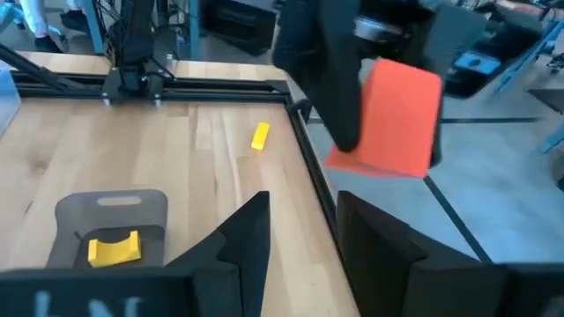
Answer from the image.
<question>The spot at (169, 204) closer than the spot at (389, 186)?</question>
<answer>yes</answer>
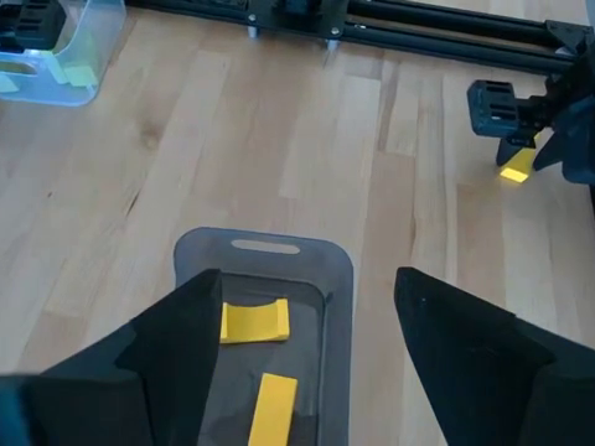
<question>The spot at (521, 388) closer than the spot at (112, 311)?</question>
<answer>yes</answer>
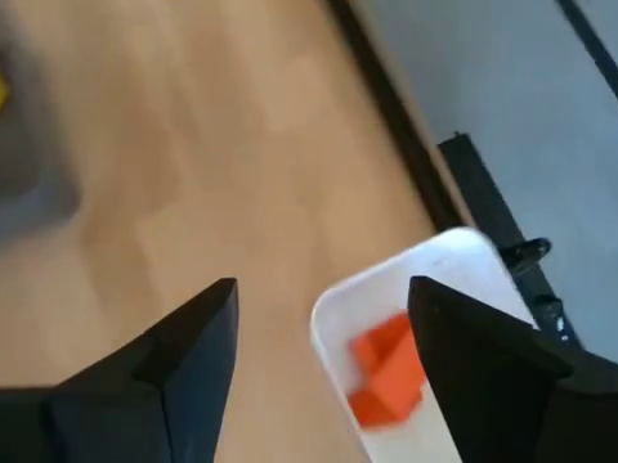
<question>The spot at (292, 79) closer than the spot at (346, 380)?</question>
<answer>no</answer>
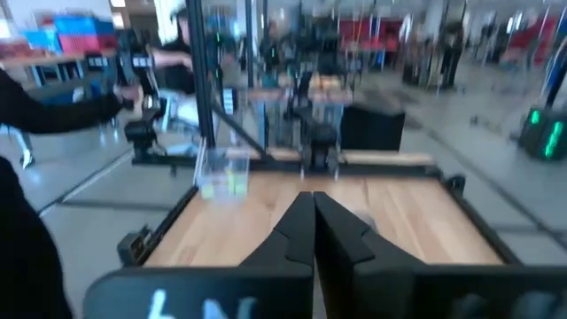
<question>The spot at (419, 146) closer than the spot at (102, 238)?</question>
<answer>no</answer>
